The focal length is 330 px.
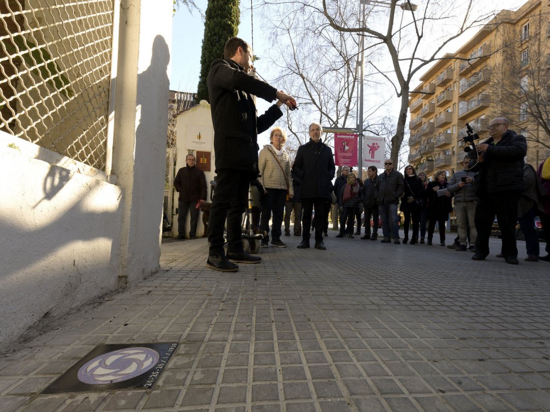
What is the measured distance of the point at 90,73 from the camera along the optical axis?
7.84 ft

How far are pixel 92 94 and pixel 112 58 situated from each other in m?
0.40

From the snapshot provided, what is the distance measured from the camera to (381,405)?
117 centimetres

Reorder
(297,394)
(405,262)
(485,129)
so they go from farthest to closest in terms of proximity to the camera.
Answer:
(485,129), (405,262), (297,394)

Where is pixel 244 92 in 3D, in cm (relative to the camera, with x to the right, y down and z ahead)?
(-32, -121, 355)

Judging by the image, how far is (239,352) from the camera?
156 centimetres

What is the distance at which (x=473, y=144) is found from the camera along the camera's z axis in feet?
15.7

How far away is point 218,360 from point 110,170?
1806 mm

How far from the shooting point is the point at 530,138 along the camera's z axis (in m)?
20.5

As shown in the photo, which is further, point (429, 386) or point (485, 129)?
point (485, 129)

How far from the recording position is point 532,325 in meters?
2.03

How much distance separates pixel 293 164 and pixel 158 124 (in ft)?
10.7

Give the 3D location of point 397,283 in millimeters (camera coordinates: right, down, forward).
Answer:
(1183, 745, 3159)

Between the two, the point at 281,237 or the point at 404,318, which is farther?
the point at 281,237

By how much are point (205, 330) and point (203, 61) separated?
12.4 meters

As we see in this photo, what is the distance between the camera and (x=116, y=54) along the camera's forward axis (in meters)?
2.68

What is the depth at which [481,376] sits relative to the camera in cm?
137

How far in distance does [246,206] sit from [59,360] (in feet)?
8.93

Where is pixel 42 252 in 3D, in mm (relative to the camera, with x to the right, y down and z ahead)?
(-1188, 240, 1741)

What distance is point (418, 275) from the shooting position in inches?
143

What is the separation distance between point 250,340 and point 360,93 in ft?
56.0

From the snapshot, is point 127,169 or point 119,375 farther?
point 127,169

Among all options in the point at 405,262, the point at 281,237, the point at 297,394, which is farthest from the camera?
the point at 281,237
